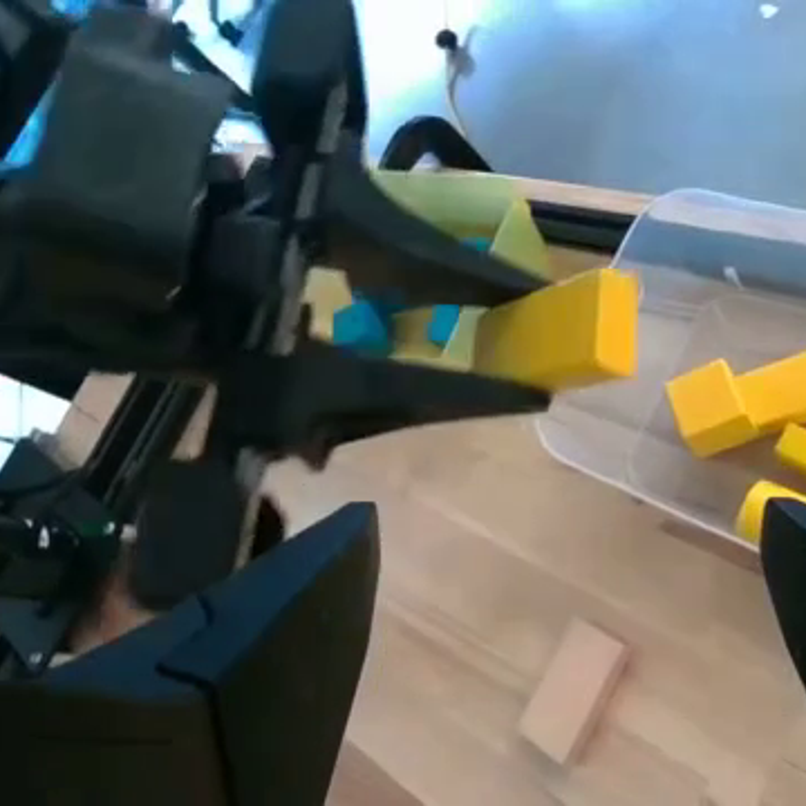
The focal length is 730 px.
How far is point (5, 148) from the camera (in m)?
0.20
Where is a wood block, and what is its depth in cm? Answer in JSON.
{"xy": [580, 675], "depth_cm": 34.6}
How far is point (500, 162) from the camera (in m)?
1.80
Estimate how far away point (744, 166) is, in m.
1.44
